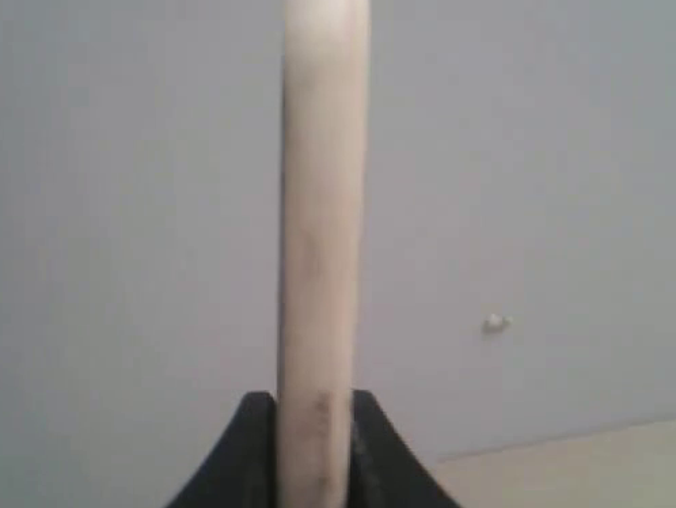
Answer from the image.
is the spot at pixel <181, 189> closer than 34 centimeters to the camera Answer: no
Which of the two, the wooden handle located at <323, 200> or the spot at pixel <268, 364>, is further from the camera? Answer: The more distant is the spot at pixel <268, 364>.
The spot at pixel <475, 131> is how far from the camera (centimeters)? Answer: 49.4 centimeters or so.
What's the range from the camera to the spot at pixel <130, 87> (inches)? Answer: Around 22.3 inches.
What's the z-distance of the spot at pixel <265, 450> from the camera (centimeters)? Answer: Depth: 9.4 centimeters.
